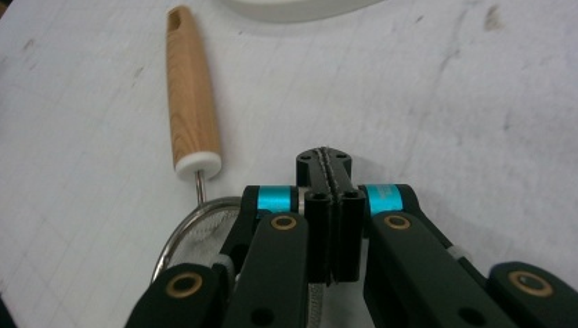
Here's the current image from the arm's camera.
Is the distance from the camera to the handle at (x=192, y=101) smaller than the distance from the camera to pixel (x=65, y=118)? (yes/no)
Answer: yes
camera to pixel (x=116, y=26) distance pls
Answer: From the lens, pixel (x=116, y=26) is about 23.8 cm away.
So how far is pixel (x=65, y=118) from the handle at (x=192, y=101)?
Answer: distance from pixel (x=65, y=118) to the handle at (x=192, y=101) is roughly 14.7 cm
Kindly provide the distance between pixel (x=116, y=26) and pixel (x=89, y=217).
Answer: Going straight from pixel (x=116, y=26) to pixel (x=89, y=217) covers 15.7 cm.
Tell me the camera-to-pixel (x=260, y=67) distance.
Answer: From the viewpoint of this photo, pixel (x=260, y=67) is 14.9 cm away.
